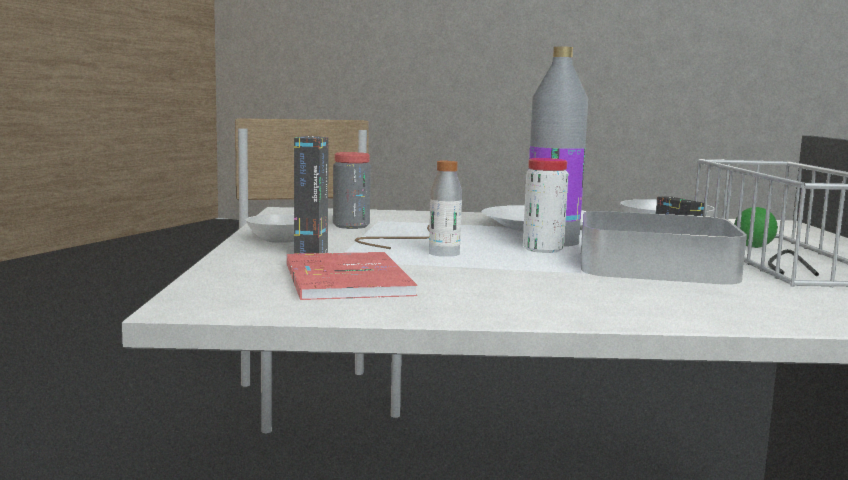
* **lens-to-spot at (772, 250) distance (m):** 1.31
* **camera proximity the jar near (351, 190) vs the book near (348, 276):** book
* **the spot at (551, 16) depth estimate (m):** 4.72
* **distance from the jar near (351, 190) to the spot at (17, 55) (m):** 3.63
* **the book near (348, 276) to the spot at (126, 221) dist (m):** 4.49
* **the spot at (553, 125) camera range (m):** 1.26
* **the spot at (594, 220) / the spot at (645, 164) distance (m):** 3.55
